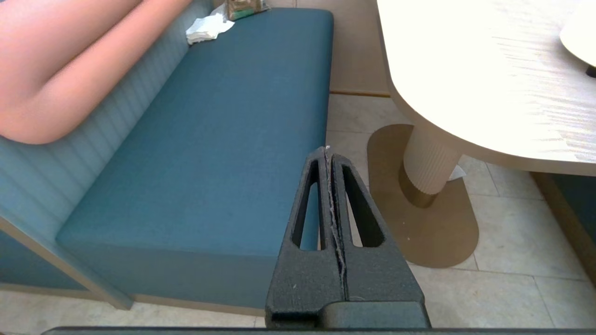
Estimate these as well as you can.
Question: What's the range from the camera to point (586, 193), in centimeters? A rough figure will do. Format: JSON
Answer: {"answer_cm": 98}

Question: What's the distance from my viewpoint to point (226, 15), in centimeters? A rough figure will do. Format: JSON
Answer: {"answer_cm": 118}

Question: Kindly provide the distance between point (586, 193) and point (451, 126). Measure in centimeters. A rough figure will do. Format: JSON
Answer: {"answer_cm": 101}

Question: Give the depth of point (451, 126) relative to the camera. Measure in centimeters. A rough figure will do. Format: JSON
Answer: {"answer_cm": 34}

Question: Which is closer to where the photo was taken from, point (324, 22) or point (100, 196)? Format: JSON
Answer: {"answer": "point (100, 196)"}

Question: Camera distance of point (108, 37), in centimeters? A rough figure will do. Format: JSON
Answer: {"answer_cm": 56}

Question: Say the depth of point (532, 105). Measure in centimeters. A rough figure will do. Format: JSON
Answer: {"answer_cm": 37}

